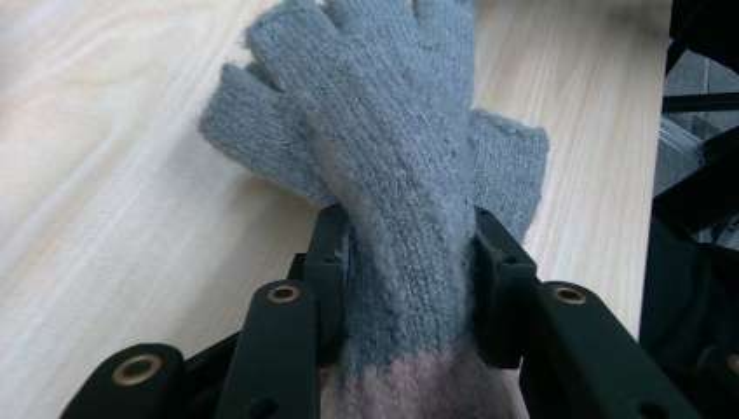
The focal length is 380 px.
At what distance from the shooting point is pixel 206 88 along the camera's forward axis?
0.15 meters

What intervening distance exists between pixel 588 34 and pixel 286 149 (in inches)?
8.90

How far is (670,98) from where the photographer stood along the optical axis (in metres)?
1.03

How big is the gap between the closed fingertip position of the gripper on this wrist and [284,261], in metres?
0.05

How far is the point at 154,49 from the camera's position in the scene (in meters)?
0.15

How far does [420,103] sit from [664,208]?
1.173 feet

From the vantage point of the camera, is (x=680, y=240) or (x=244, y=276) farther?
(x=680, y=240)

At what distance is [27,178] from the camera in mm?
124

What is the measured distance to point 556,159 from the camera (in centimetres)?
18.8

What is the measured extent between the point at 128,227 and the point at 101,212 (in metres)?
0.01

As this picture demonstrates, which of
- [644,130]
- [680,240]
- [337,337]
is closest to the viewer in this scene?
[337,337]

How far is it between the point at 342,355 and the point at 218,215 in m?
0.08

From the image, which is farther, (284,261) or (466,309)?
(284,261)

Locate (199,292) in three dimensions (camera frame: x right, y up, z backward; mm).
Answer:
(-57, -28, -126)

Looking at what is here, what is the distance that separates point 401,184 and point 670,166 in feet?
4.33

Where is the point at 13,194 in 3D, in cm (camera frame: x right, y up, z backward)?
(-11.5, 0.5, -12.1)

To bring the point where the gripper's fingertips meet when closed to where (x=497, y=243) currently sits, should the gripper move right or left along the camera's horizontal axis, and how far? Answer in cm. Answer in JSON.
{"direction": "right", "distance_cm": 1.8}

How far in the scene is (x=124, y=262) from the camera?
0.404 ft

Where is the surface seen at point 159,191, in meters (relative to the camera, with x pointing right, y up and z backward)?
(-0.075, 0.007, -0.134)

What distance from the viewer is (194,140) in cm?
14.3

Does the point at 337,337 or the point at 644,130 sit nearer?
the point at 337,337

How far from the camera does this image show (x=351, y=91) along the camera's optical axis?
8.7 centimetres

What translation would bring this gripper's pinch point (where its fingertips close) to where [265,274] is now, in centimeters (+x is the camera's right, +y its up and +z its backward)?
(-4.6, -1.6, -2.0)

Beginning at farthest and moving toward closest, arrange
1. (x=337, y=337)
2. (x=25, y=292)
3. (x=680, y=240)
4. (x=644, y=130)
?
(x=680, y=240)
(x=644, y=130)
(x=25, y=292)
(x=337, y=337)

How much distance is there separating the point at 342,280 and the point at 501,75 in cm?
16.7

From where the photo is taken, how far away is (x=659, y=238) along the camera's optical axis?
28.0 cm

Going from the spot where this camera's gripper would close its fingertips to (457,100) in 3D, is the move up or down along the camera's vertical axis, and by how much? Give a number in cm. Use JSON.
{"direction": "up", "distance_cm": 3.5}
